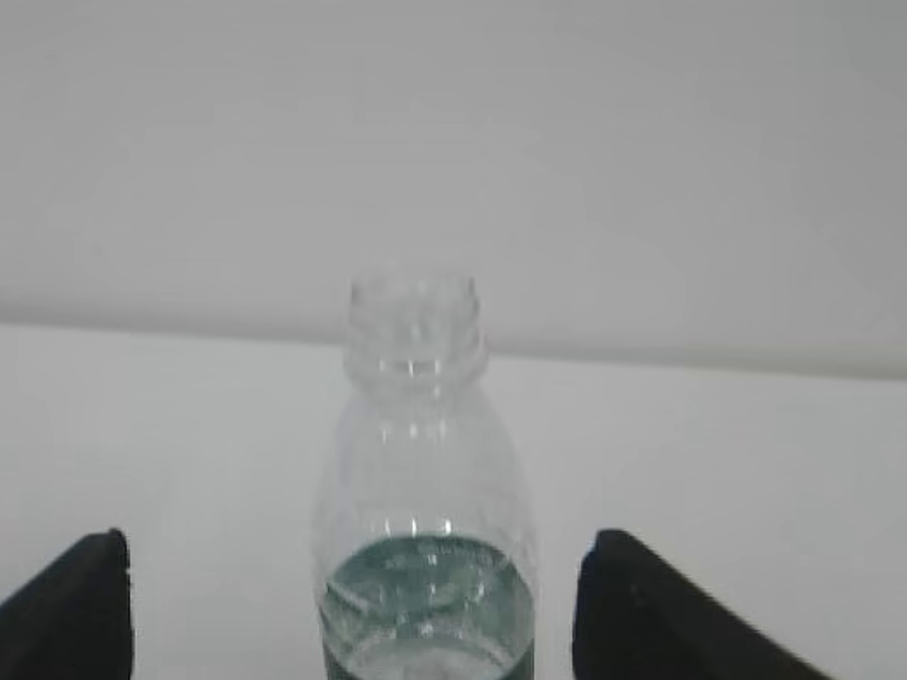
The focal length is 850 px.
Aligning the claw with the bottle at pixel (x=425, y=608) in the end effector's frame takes 0.020 meters to the right and 0.061 meters down.
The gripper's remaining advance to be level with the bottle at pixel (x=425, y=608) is 0.065 meters.
